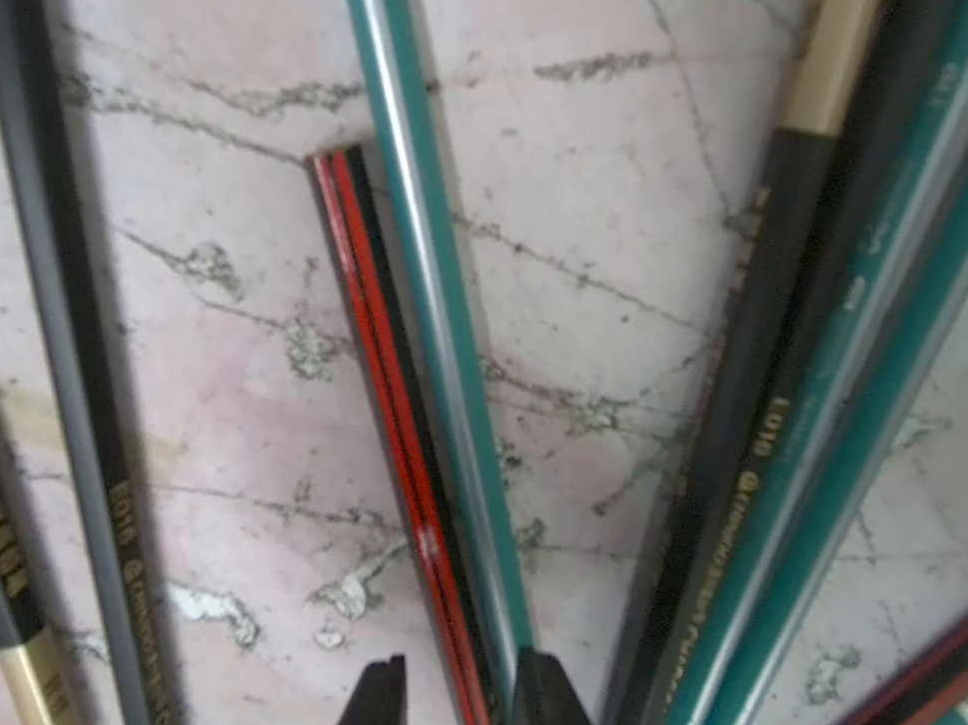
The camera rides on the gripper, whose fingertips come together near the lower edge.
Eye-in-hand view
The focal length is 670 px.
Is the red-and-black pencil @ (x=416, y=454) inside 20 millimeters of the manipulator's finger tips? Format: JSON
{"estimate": false}
